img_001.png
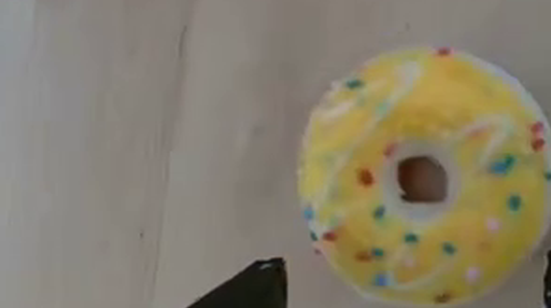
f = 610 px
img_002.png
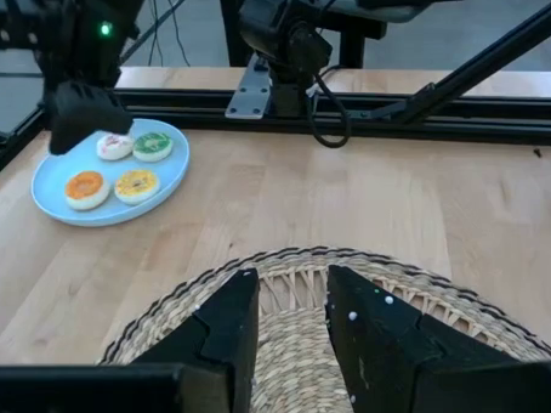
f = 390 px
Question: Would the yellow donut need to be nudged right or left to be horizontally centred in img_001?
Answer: left

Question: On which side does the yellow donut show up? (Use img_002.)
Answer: left

